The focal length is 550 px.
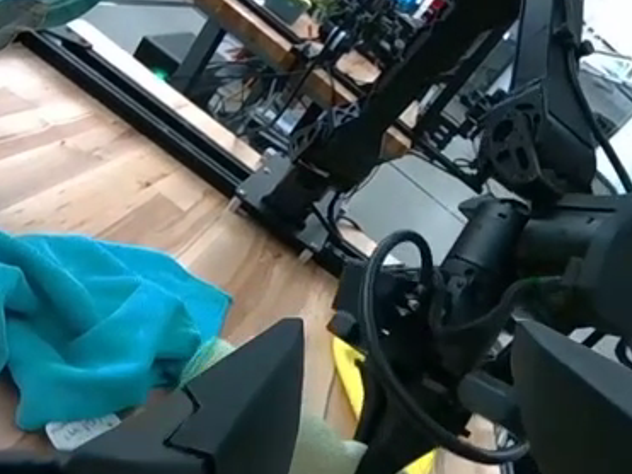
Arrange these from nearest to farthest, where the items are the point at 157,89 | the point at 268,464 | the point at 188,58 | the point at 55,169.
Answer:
the point at 268,464 < the point at 55,169 < the point at 157,89 < the point at 188,58

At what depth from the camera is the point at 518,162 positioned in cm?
34.9

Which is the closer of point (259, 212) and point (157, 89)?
point (259, 212)

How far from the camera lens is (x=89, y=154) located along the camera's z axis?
1.964 feet

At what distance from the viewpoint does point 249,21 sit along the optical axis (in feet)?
5.467

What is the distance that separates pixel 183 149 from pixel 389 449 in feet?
1.653

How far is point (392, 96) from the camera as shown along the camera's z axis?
61.9cm

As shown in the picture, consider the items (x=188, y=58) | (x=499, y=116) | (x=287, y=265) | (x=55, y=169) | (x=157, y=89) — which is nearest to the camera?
(x=499, y=116)

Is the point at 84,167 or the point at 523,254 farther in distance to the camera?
the point at 84,167

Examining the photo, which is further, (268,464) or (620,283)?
(620,283)

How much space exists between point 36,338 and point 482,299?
27.5cm

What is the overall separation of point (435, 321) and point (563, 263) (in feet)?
0.277

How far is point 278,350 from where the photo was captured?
0.089 m

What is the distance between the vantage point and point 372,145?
0.661 m

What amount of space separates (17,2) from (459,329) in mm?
331

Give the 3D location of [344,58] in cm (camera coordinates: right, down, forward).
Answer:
(10.2, -60.2, 188.3)

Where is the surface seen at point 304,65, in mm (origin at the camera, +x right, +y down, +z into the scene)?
(-32, -516, 1690)

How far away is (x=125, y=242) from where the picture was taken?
52.1 centimetres

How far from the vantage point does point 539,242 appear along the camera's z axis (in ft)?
1.045

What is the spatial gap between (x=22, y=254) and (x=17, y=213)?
0.137m

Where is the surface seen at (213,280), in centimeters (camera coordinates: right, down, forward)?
(-10.0, 4.4, 56.0)

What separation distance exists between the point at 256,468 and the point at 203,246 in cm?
53.1

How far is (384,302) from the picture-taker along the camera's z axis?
306 millimetres
